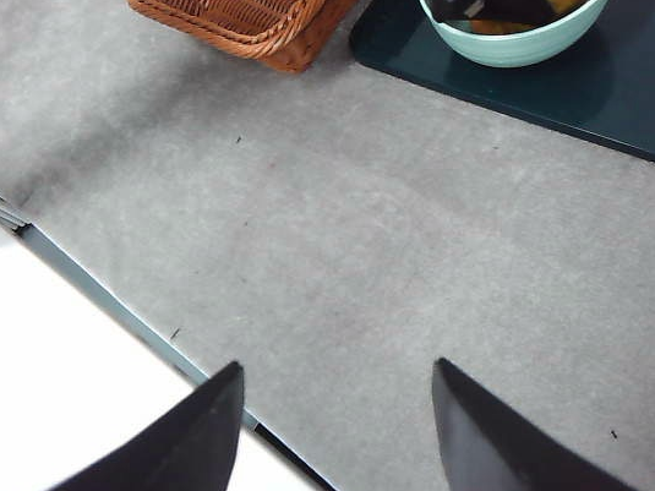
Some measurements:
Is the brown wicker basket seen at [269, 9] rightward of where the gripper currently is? Nope.
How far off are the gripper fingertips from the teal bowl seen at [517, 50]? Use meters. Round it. My estimate: 0.27 m.
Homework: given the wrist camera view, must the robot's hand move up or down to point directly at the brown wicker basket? The answer is up.
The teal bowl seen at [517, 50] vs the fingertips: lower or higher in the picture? In the picture, the teal bowl seen at [517, 50] appears higher than the fingertips.
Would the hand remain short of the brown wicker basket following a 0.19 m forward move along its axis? Yep.
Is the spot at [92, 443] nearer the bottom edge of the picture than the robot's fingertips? Yep.
